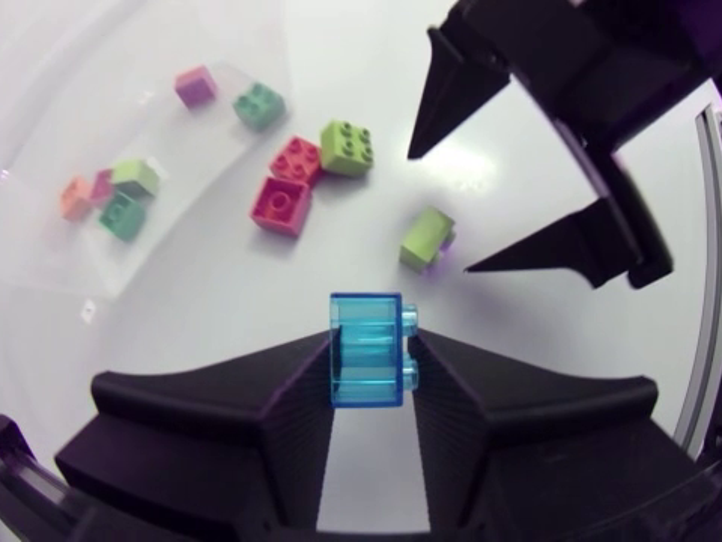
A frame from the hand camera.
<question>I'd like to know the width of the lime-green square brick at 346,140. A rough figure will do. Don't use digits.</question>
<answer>Three centimetres.</answer>
